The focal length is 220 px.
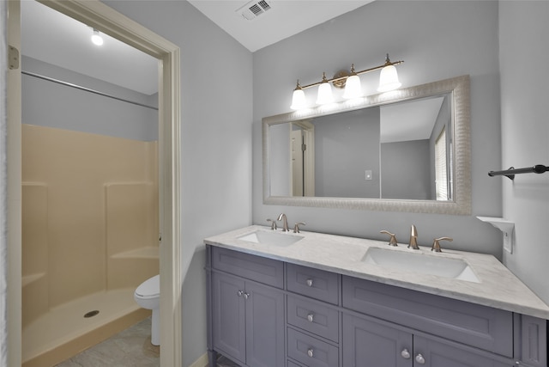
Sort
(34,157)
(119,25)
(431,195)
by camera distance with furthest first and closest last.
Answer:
(34,157) → (431,195) → (119,25)

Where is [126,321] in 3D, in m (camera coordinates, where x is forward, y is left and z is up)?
(1.90, 1.28, -1.19)

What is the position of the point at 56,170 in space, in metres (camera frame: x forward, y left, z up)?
(2.07, 2.05, 0.12)

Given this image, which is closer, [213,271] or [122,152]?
[213,271]

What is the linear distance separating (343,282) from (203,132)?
128cm

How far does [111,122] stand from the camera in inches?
101

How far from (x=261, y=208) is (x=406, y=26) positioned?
1.64 meters

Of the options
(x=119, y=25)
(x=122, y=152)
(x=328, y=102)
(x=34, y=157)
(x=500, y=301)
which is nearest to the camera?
(x=500, y=301)

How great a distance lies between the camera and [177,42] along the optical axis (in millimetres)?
1398

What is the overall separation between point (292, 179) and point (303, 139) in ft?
1.10

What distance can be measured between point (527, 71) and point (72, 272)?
3.43 m

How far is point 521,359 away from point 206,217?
1588 millimetres

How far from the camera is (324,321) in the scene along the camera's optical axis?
1067 millimetres

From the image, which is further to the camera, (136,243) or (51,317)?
(136,243)

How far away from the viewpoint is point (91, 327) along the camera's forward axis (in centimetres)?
172

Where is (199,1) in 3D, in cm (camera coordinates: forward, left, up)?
(145, 50, 120)

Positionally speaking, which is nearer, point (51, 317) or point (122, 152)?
point (51, 317)

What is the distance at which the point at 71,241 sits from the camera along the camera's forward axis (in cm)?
214

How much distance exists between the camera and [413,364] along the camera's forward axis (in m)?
0.87

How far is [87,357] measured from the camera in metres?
1.57

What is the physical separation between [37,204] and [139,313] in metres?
1.31

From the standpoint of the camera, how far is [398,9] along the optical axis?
1392mm

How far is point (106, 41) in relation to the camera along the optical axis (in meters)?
1.90
